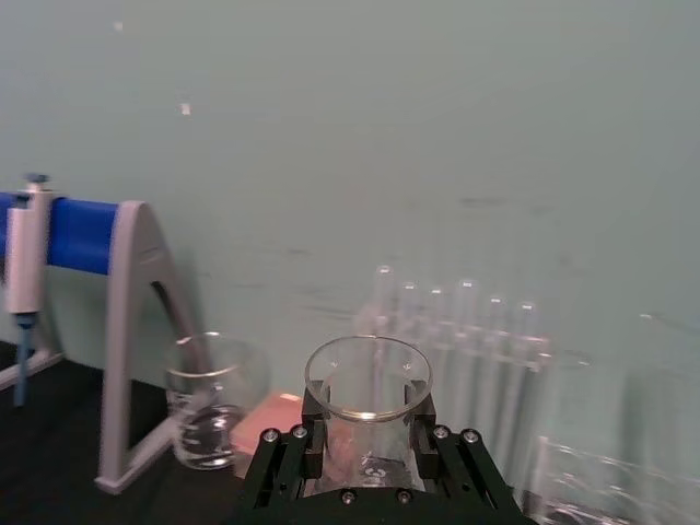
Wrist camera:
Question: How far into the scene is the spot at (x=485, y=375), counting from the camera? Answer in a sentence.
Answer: As far as I can tell, the spot at (x=485, y=375) is 41 cm from the camera.

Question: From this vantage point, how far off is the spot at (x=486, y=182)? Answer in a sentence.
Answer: Relative to the camera, the spot at (x=486, y=182) sits at a depth of 36 cm.

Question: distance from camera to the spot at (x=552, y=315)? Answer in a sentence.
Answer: The distance between the lens and the spot at (x=552, y=315) is 37 cm.

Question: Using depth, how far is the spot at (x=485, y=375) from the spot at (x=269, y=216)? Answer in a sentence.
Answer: distance from the spot at (x=485, y=375) to the spot at (x=269, y=216) is roughly 27 cm

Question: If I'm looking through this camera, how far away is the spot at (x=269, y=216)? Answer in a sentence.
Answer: From where the picture was taken, the spot at (x=269, y=216) is about 45 cm away.

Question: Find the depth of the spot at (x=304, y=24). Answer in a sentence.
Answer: The range from the camera to the spot at (x=304, y=24) is 38 cm.

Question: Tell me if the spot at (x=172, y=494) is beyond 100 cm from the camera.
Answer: No.

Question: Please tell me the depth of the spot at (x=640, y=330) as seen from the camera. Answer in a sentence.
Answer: The spot at (x=640, y=330) lies at roughly 35 cm from the camera.

